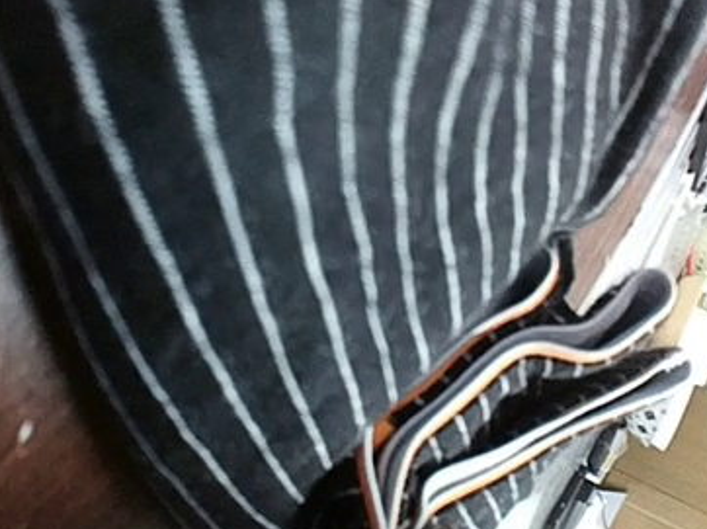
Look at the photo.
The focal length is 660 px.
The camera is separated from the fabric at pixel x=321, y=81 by 5.2 centimetres.
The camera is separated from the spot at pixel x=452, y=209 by 7.1 centimetres.
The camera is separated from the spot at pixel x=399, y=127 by 6.0 centimetres.
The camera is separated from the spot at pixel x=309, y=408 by 7.1 centimetres.
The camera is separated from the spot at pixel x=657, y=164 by 27.2 centimetres.
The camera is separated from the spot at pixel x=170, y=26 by 4.2 centimetres.
